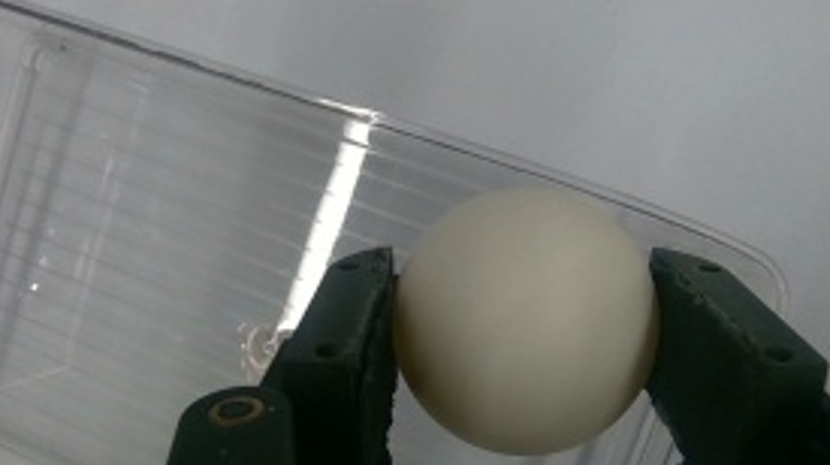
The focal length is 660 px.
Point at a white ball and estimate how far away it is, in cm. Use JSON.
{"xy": [523, 309], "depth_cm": 7.9}
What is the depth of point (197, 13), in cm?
23.8
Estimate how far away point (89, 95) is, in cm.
24.4
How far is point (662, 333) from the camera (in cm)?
8.6
